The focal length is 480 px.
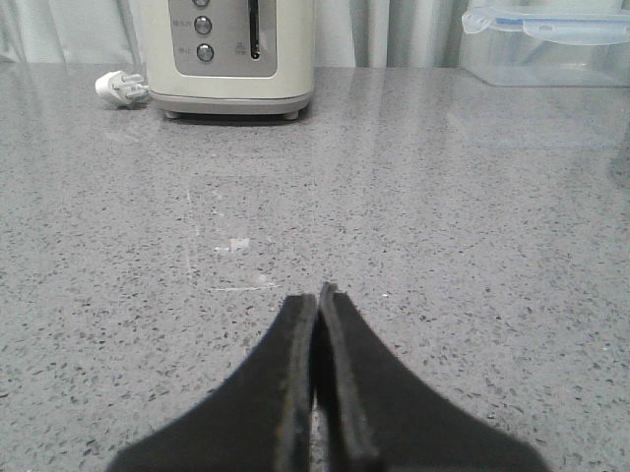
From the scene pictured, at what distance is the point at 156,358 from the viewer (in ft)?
0.618

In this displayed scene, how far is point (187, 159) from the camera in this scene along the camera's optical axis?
0.362 m

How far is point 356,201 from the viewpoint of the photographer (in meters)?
0.309

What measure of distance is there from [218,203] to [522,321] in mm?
184

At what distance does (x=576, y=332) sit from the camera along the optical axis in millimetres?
207

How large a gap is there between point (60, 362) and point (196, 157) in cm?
20.6

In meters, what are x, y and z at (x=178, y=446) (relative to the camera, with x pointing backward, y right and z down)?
(-0.060, -0.017, 0.029)

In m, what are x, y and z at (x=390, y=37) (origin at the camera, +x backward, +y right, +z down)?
(-0.677, 0.104, -0.246)

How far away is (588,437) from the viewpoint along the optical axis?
0.163m

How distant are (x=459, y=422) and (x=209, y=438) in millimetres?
34

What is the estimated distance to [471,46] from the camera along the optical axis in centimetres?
61.0

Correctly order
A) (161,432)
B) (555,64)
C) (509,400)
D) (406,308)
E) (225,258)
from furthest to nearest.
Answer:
(555,64) > (225,258) > (406,308) > (509,400) > (161,432)

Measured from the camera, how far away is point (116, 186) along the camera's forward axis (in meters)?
0.319

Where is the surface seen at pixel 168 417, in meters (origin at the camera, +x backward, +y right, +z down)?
(-0.165, -0.050, 0.069)

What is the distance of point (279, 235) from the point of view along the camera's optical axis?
10.63 inches

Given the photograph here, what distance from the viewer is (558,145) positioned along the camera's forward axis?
0.408 metres

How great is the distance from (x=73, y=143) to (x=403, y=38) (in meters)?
0.467

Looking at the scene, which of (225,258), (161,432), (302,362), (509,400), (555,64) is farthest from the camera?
(555,64)

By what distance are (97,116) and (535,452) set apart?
0.460 metres

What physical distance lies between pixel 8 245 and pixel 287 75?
0.246 metres

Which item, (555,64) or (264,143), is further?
(555,64)

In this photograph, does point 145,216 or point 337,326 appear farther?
point 145,216

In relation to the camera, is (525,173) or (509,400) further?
(525,173)
